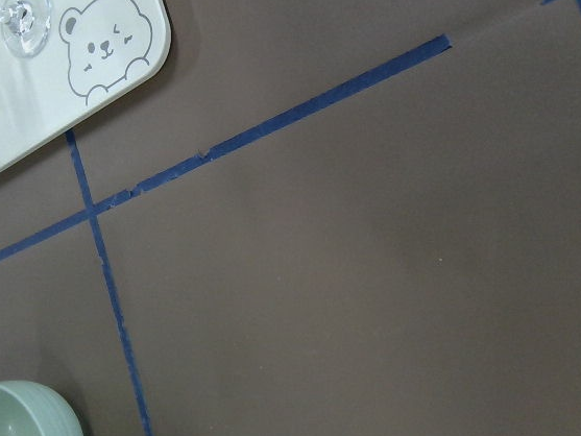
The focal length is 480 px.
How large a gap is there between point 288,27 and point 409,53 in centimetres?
8.9

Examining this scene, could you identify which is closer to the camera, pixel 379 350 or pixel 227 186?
pixel 379 350

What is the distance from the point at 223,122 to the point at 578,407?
11.40 inches

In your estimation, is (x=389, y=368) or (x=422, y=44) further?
(x=389, y=368)

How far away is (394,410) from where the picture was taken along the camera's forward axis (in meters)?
0.314

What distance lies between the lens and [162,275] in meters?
0.396

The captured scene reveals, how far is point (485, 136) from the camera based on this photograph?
0.919 feet

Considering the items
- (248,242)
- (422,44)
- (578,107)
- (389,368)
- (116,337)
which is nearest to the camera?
(578,107)

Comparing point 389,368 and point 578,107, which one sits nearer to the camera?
point 578,107

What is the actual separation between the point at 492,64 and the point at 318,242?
0.507 feet

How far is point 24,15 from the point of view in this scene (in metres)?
0.452

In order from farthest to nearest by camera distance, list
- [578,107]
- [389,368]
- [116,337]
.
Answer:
[116,337] > [389,368] > [578,107]

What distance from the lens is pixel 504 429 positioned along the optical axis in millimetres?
285

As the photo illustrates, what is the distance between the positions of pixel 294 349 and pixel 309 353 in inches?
0.45

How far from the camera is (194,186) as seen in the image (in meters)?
0.377

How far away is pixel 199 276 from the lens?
0.379 metres

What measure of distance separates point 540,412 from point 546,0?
0.759ft

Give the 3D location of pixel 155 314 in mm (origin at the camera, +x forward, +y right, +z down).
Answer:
(401, -111, 80)

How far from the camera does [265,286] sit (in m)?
0.353

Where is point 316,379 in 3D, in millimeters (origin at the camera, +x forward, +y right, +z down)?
(338, 18, 112)

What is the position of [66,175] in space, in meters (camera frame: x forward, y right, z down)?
(0.442, -0.205, -0.039)

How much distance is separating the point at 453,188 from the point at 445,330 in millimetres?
87

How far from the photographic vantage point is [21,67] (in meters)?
0.461
